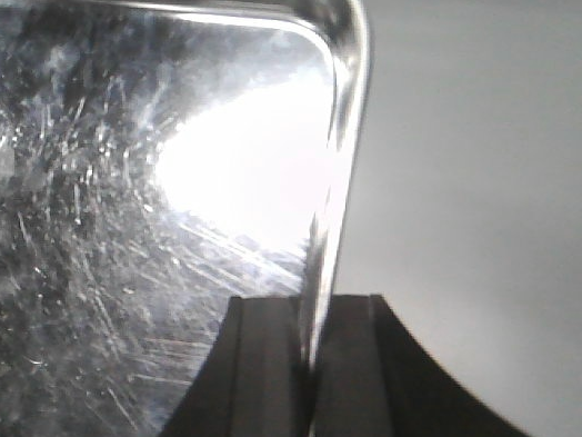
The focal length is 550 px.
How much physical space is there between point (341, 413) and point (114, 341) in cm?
9.0

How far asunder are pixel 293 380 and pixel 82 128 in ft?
0.348

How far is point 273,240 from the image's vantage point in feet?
0.500

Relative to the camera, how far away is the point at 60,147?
0.161 m

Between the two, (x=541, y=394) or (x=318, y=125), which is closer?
(x=318, y=125)

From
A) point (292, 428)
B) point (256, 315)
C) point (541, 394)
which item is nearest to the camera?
point (292, 428)

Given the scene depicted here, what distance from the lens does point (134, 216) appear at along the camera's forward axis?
0.502 feet

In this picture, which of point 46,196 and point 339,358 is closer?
point 339,358

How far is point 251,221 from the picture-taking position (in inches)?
5.97

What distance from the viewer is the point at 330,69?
16.0 centimetres

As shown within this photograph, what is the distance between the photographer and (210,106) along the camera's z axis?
15.7 centimetres

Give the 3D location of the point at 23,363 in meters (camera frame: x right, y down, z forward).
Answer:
(-0.075, 0.041, 0.160)

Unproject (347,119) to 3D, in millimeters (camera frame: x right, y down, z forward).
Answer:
(16, -29, 156)

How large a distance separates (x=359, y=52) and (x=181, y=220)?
6.7 cm

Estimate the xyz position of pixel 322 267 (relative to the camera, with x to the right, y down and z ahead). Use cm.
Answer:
(0.8, 1.3, 14.5)

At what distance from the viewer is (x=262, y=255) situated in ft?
0.497

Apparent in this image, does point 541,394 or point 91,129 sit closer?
point 91,129

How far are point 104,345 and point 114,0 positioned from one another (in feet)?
0.332

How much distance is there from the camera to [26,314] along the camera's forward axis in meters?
0.158

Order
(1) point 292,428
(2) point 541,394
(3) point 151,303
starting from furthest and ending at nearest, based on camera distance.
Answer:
(2) point 541,394 > (3) point 151,303 > (1) point 292,428

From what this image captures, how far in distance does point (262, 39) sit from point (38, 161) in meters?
0.075

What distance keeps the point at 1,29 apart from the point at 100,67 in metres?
0.039

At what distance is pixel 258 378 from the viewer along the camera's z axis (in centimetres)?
8.8
